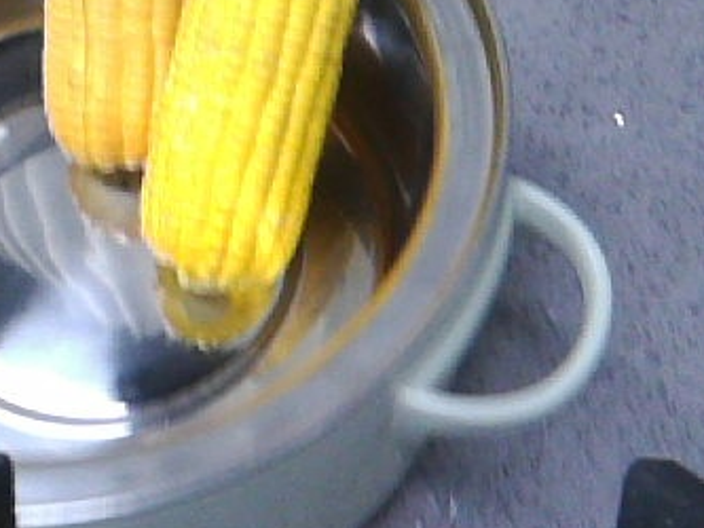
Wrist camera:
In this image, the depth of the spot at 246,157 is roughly 301 mm.
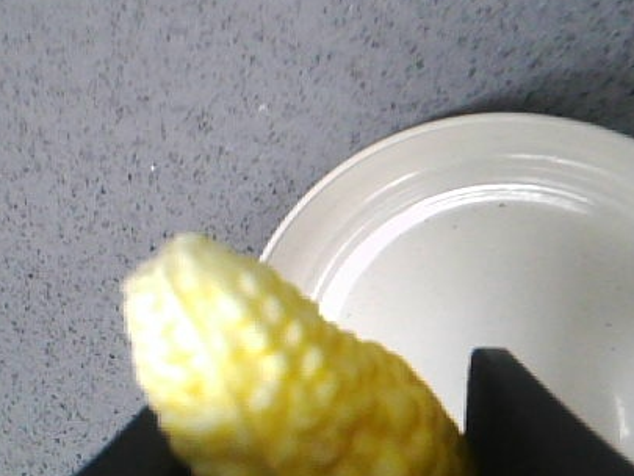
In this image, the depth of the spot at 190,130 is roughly 335 mm.
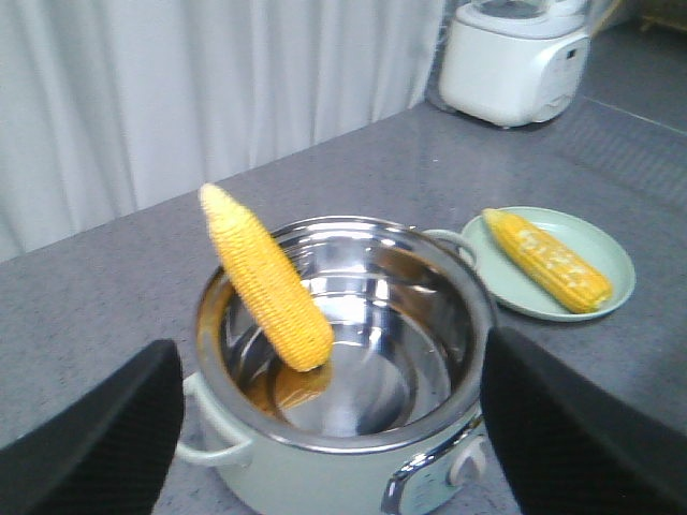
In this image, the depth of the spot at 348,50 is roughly 857 mm.
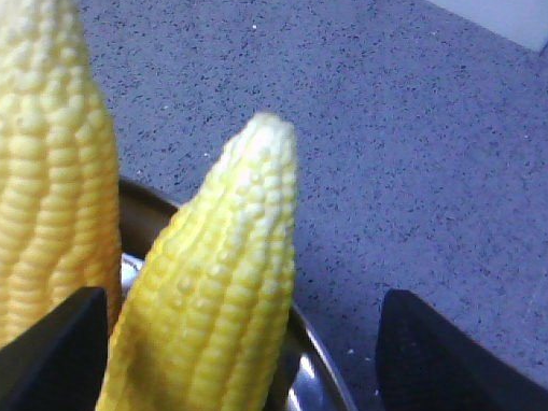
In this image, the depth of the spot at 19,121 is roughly 124 mm.
